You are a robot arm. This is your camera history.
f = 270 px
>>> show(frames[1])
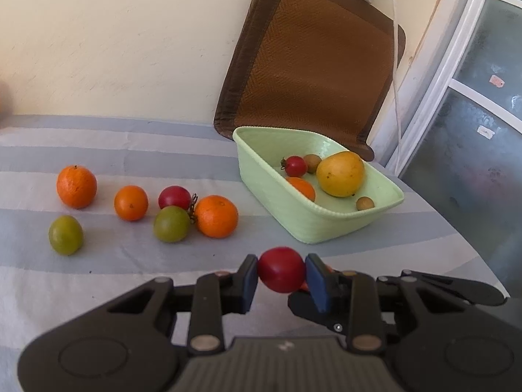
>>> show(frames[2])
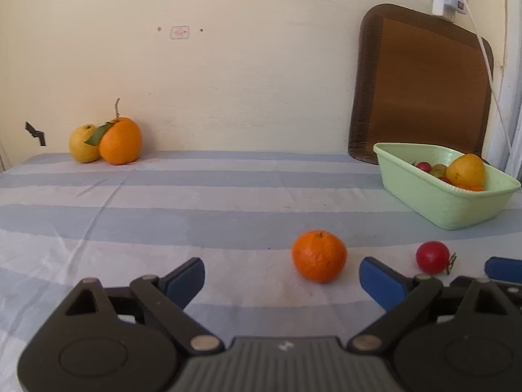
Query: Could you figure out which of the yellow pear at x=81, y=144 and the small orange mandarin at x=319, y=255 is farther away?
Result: The yellow pear
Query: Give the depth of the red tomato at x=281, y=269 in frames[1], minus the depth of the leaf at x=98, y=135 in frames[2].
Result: -22.2 cm
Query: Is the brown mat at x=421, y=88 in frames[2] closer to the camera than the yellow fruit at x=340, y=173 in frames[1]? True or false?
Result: False
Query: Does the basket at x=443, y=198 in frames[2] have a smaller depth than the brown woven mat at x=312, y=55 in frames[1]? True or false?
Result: True
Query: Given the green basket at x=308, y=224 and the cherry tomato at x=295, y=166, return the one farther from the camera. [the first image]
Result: The cherry tomato
